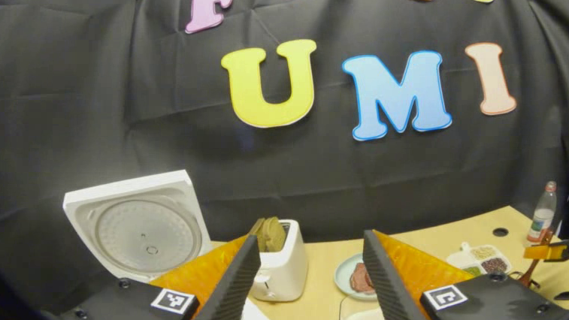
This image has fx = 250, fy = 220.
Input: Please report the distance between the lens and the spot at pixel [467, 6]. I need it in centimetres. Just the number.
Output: 52.4
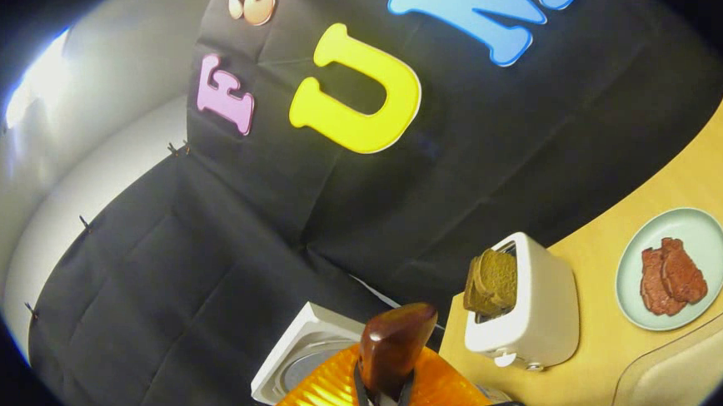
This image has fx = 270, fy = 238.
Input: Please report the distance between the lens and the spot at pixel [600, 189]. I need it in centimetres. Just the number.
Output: 41.1
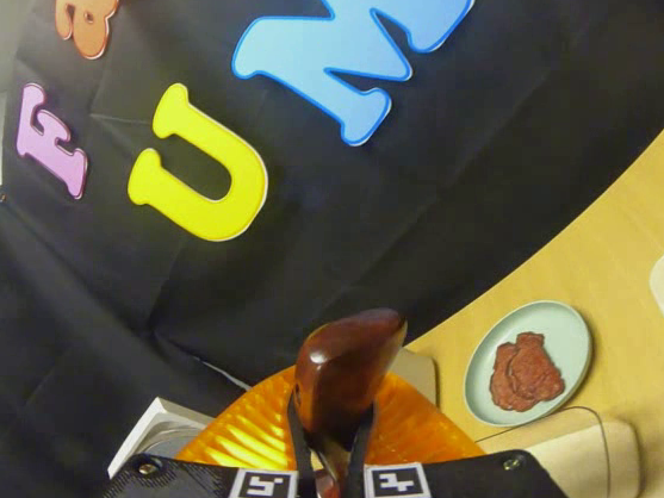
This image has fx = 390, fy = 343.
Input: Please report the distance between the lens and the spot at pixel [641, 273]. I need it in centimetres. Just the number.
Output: 36.3
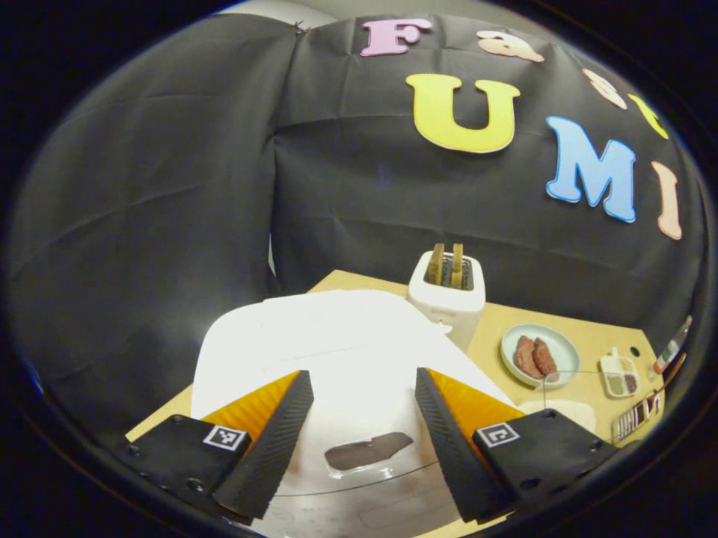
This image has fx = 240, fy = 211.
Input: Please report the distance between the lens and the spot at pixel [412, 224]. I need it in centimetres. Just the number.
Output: 71.4
